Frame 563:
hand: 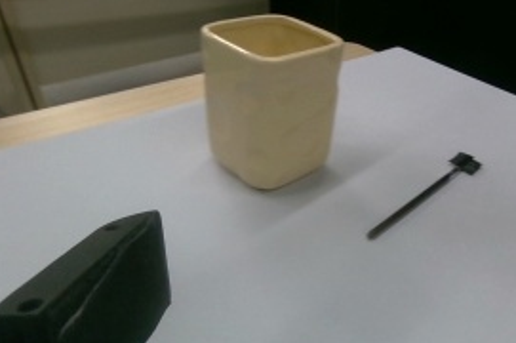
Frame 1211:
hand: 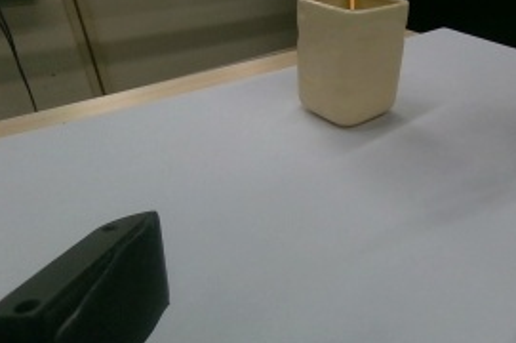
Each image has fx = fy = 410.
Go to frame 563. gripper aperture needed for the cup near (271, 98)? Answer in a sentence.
For the cup near (271, 98), the width is 9.9 cm.
